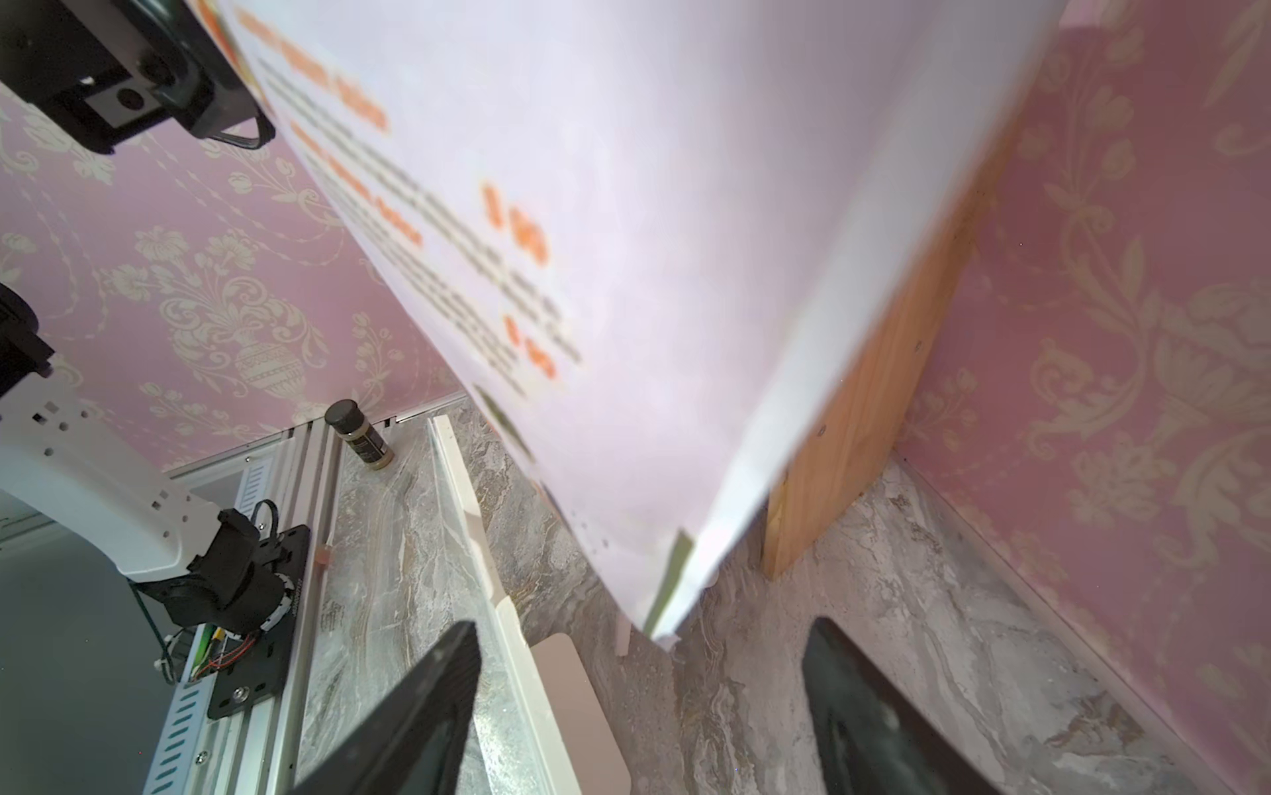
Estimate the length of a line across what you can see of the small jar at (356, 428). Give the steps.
Real size ≈ 11.0 cm
Edges: (332, 404), (389, 462)
Apparent size = √((389 - 332)² + (462 - 404)²) = 81 px
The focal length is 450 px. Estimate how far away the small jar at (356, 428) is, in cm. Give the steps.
Depth = focal length · real size / apparent size = 450 · 11.0 / 81 = 61.1 cm
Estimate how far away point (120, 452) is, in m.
0.39
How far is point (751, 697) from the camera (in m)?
0.41
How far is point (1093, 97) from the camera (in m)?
0.29
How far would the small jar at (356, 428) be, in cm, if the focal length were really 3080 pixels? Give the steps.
Depth = focal length · real size / apparent size = 3080 · 11.0 / 81 = 418.3 cm
